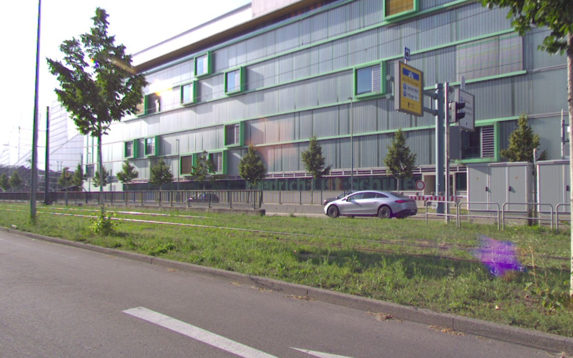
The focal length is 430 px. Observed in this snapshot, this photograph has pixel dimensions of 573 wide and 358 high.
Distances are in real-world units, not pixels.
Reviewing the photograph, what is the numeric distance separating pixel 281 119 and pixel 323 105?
671cm

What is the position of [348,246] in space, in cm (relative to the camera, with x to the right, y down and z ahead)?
(156, 164, 1069)

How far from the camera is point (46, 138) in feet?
150

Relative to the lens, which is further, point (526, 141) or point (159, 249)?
point (526, 141)

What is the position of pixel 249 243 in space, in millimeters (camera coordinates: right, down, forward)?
(-916, 1625, 11300)

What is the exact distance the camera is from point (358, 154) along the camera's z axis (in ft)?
149

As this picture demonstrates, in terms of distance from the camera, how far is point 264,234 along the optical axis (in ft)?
46.8

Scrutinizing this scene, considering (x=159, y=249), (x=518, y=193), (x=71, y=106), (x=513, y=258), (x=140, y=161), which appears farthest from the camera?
(x=140, y=161)

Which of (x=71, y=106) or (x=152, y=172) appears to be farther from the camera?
(x=152, y=172)

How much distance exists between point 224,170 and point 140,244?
50707mm

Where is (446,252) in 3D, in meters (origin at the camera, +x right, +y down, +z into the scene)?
(3.65, 1.62, 9.55)

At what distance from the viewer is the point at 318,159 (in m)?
42.0

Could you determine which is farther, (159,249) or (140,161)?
(140,161)

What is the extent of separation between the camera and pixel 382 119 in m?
43.3

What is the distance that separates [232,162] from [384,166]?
81.6 ft

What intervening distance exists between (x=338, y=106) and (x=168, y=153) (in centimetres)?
3588

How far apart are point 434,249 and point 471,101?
1952 centimetres

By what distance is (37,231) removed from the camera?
14213 millimetres

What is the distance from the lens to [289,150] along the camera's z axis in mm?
52831

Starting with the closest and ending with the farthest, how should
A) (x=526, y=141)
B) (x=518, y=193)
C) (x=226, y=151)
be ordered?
(x=518, y=193) < (x=526, y=141) < (x=226, y=151)

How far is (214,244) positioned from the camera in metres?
10.8

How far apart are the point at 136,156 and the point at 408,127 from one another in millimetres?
55052

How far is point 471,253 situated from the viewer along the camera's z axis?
887 centimetres
